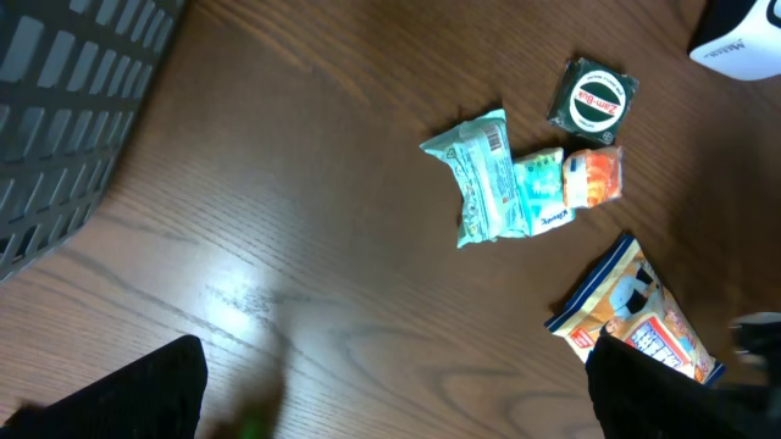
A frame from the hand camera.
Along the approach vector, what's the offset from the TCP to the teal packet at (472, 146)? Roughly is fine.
27 cm forward.

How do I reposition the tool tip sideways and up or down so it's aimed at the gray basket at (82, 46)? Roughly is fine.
Translate 16 cm to the left and 6 cm up.

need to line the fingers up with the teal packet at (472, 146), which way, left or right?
My answer: right.

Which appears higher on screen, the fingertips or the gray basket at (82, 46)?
In the picture, the gray basket at (82, 46) appears higher than the fingertips.

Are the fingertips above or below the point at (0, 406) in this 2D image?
The fingertips appear above the point at (0, 406) in the 2D image.

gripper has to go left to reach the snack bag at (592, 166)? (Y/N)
N

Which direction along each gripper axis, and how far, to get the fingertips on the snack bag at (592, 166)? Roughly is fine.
The fingertips will meet the snack bag at (592, 166) after a gripper-frame move of 18 cm to the right, 4 cm down and 27 cm forward.

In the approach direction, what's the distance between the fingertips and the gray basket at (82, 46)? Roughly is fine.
Approximately 15 cm.

